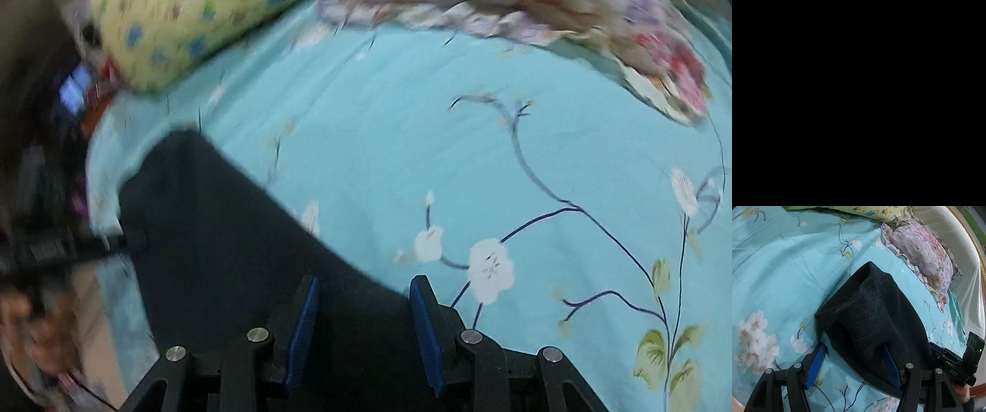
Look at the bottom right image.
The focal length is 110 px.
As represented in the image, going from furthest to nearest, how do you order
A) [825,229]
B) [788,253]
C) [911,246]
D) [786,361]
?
[911,246] → [825,229] → [788,253] → [786,361]

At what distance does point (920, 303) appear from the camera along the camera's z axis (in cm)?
28.1

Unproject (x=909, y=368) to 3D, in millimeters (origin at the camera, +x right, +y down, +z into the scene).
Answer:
(39, 44, 66)

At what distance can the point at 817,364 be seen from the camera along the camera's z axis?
8.1cm

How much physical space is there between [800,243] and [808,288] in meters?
0.077

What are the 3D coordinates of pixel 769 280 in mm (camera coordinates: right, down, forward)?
(-100, -35, 89)

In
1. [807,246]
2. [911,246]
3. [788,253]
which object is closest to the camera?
[788,253]

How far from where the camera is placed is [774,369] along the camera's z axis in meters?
0.068

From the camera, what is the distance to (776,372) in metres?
0.056

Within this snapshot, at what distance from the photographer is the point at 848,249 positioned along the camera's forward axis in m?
0.162

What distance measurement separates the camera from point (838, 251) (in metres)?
0.151

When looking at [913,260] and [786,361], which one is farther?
[913,260]

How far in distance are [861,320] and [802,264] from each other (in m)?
0.106

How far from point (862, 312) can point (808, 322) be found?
0.188ft

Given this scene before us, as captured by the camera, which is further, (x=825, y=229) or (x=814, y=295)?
(x=825, y=229)

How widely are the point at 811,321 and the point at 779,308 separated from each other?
0.038m

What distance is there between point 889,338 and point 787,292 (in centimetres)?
12.2

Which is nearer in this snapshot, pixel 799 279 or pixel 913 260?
pixel 799 279

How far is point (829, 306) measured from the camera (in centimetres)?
11.3

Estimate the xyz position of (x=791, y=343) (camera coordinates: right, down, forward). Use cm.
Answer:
(-6.6, 3.3, 8.7)

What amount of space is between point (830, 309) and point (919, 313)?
24.9 cm

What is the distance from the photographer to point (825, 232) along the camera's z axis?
15.6 centimetres

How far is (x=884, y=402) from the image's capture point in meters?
0.114
